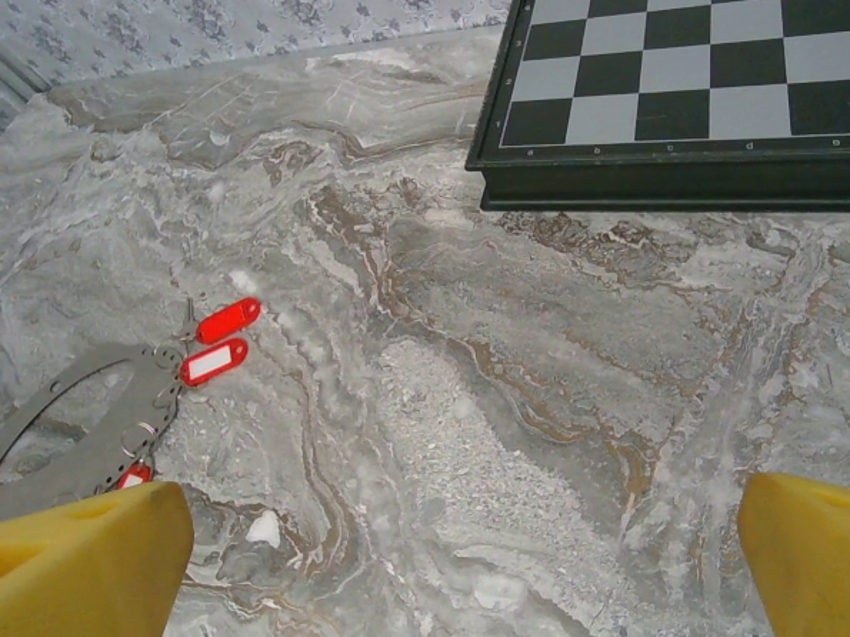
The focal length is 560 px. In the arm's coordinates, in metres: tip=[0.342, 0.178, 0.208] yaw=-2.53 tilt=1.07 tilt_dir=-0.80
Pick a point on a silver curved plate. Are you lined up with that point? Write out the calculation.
Silver curved plate: pixel (125, 436)
Going straight down, the gripper lands at: (590, 610)
Gap right in the picture ≈ -0.284 m
Gap up in the picture ≈ 0.110 m
Picture right, in the arm's axes = (cos(yaw), sin(yaw)) = (cos(-2.53), sin(-2.53)) = (-0.819, -0.574)
Picture up, in the arm's axes = (-sin(yaw), cos(yaw)) = (0.574, -0.819)
Move = gap right × picture right + gap up × picture up = -0.284 × (-0.819, -0.574) + 0.110 × (0.574, -0.819) = (0.296, 0.073) m
Target = tip + move = (0.342, 0.178) + (0.296, 0.073) = (0.638, 0.251) m
Length of the move = √(0.296² + 0.073²) = 0.305 m
Lined up (within 0.02 m)? 0.305 ≥ 0.02, so no
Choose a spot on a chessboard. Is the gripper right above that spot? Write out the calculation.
Chessboard: pixel (745, 86)
Going straight down, the gripper lands at: (590, 610)
Gap right in the picture ≈ 0.130 m
Gap up in the picture ≈ 0.252 m
Picture right, in the arm's axes = (cos(yaw), sin(yaw)) = (cos(-2.53), sin(-2.53)) = (-0.819, -0.574)
Picture up, in the arm's axes = (-sin(yaw), cos(yaw)) = (0.574, -0.819)
Move = gap right × picture right + gap up × picture up = 0.130 × (-0.819, -0.574) + 0.252 × (0.574, -0.819) = (0.038, -0.281) m
Target = tip + move = (0.342, 0.178) + (0.038, -0.281) = (0.380, -0.103) m
Length of the move = √(0.038² + (-0.281)²) = 0.284 m
Lined up (within 0.02 m)? 0.284 ≥ 0.02, so no
